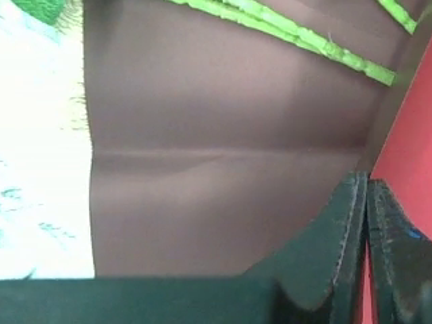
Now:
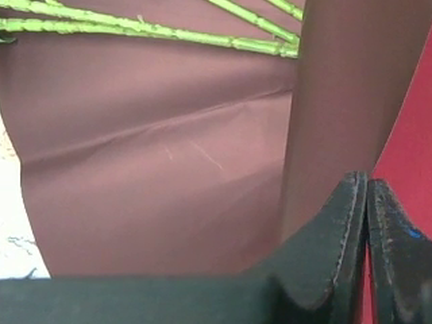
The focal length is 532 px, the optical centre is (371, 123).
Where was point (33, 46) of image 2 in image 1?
[148, 10]
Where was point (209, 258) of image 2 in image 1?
hidden
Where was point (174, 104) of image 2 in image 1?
[311, 132]
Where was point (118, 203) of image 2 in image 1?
[200, 224]
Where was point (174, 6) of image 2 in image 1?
[356, 16]
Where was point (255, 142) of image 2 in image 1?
hidden
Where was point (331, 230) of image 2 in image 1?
on the gripper
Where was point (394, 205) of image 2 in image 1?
on the gripper
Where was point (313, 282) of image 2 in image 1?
on the gripper
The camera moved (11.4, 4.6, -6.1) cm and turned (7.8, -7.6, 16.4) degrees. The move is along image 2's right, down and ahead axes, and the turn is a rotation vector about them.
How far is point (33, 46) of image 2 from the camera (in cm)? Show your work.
Match in image 1: (148, 10)
Lens distortion: too large to triangulate
Depth ≈ 27.4 cm
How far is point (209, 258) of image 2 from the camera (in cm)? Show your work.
Match in image 1: hidden, so can't triangulate
Depth ≈ 29.2 cm
